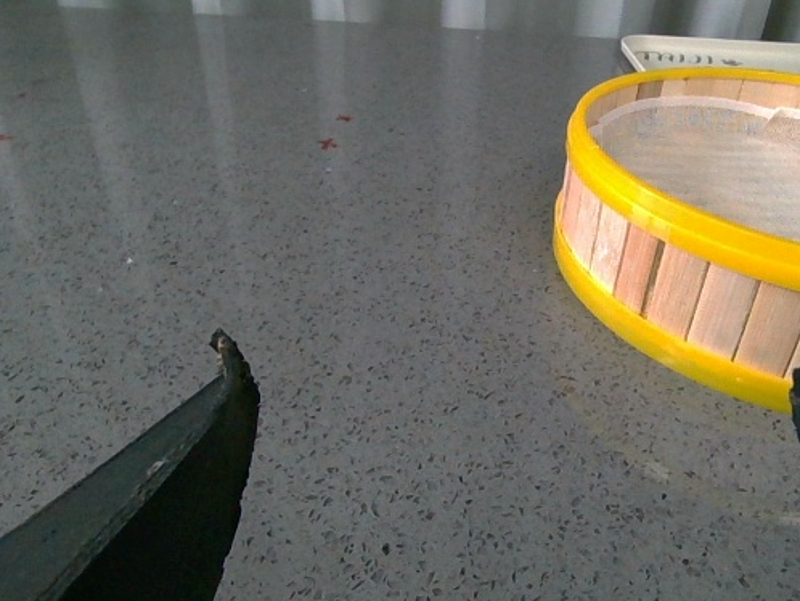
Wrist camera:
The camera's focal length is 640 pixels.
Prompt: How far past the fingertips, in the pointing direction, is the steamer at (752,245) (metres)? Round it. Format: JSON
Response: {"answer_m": 0.11}

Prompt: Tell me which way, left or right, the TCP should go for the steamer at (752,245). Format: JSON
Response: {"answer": "right"}

